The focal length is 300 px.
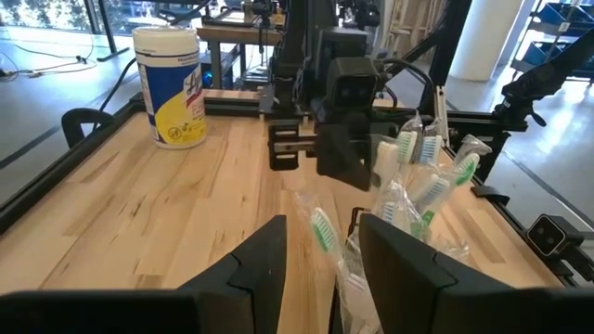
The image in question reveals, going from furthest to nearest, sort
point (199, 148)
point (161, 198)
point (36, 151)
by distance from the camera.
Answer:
point (36, 151), point (199, 148), point (161, 198)

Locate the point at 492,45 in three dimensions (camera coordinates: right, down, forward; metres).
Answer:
(2.560, -1.640, 3.936)

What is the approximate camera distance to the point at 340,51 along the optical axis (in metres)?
0.347

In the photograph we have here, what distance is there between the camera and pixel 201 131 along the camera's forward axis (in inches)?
24.23

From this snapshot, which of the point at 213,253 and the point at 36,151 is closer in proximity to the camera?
the point at 213,253

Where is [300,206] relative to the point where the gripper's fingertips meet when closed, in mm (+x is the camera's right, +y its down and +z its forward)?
(-8, 37, 355)

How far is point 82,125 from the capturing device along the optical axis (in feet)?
2.046

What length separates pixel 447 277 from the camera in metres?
0.062

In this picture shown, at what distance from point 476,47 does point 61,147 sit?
4.731 meters

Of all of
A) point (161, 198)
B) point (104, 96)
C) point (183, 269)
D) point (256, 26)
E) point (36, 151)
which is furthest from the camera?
point (104, 96)

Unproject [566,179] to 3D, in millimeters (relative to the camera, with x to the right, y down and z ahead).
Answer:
(2084, 76, 2313)

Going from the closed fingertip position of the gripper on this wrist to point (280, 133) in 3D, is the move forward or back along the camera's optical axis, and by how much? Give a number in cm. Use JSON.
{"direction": "forward", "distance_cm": 21.0}

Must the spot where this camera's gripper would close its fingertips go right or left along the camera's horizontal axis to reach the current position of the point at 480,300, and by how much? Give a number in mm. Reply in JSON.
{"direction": "right", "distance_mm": 19}

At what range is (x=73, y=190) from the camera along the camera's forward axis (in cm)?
46.6

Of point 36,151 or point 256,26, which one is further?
point 36,151

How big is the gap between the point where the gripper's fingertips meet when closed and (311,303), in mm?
258

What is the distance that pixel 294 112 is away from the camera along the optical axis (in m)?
0.742

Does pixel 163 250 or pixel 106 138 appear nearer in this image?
pixel 163 250

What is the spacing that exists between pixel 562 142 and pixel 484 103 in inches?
35.54

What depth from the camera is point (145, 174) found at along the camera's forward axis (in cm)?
51.5

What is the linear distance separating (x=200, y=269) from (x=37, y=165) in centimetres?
224.0

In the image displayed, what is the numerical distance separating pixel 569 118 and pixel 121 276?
4.712 metres

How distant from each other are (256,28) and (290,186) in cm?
167.0

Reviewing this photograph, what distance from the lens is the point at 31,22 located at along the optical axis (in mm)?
4160

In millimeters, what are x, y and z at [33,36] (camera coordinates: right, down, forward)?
(-3685, -1852, 4140)

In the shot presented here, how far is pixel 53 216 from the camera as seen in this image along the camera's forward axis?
1.365 ft

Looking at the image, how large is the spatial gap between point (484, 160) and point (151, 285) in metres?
0.853
